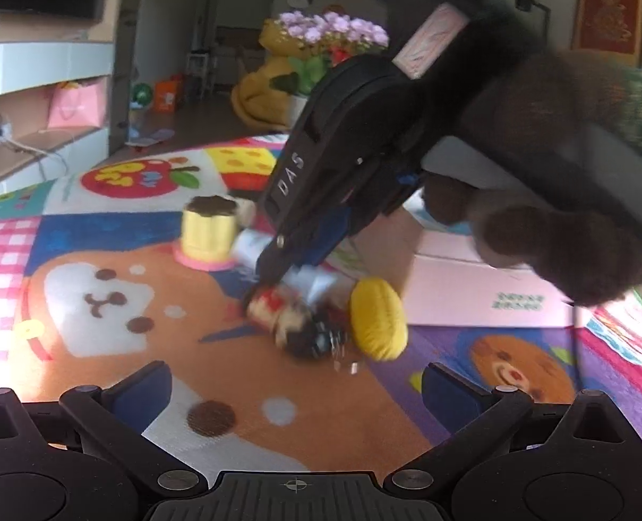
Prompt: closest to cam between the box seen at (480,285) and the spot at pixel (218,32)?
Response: The box seen at (480,285).

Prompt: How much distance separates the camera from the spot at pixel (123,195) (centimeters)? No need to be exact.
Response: Approx. 36cm.

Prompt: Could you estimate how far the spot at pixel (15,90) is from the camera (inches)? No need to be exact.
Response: Approx. 43in.

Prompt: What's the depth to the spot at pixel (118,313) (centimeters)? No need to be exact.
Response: Approx. 22cm.

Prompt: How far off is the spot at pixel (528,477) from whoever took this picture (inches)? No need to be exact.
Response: Approx. 2in.

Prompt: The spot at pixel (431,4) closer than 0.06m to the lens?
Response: No.

